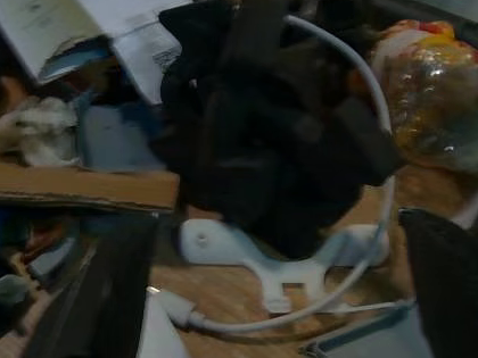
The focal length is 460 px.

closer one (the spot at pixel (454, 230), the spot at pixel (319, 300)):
The spot at pixel (454, 230).
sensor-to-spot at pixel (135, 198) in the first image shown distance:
224 mm.
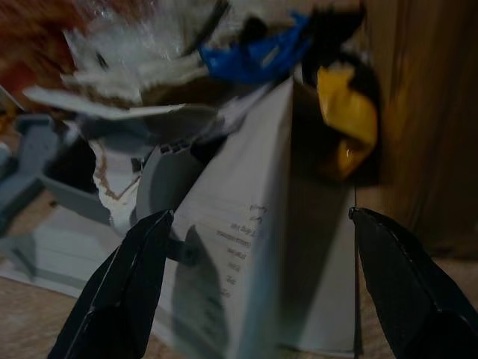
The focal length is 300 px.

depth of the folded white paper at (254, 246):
100 mm.
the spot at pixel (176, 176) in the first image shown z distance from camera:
240 mm.
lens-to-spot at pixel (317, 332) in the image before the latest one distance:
222 mm.
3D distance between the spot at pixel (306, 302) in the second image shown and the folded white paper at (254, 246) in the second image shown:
38 mm.
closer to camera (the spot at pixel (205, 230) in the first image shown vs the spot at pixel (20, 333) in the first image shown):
The spot at pixel (20, 333) in the first image shown.
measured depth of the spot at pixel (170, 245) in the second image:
119 mm.
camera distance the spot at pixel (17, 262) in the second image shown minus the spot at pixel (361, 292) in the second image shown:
59 mm.
